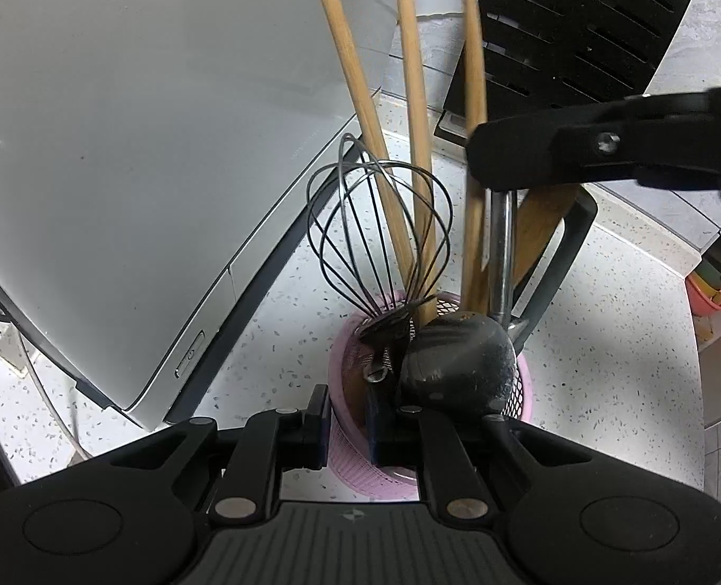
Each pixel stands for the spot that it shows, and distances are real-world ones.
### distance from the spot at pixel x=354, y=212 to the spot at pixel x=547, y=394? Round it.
20 cm

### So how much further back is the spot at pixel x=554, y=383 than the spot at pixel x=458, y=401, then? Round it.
16 cm

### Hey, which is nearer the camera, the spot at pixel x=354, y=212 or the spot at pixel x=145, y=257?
the spot at pixel x=145, y=257

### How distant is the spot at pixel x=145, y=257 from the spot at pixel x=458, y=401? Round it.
11 cm

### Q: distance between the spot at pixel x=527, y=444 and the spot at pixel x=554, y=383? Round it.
21 cm

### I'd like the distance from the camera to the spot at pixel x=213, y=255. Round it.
17 cm

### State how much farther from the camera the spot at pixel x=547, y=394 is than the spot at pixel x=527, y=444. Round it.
17 cm

